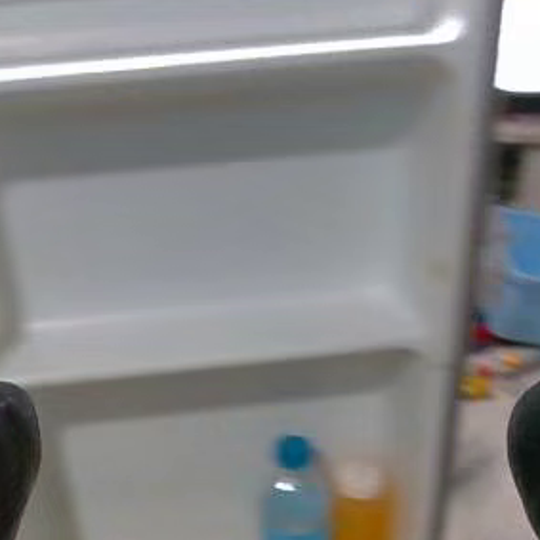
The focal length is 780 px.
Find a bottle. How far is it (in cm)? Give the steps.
Pixel: (298, 498)
Edge pixels: (264, 501), (329, 501)
Size in pixels = 329 − 264 = 65 px
Actual size ≈ 5.5 cm
Distance = focal length × actual size / size in pixels = 780 × 5.5 / 65 = 66.0 cm
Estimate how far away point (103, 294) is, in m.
0.587
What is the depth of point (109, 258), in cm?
57.0
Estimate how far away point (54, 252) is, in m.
0.568
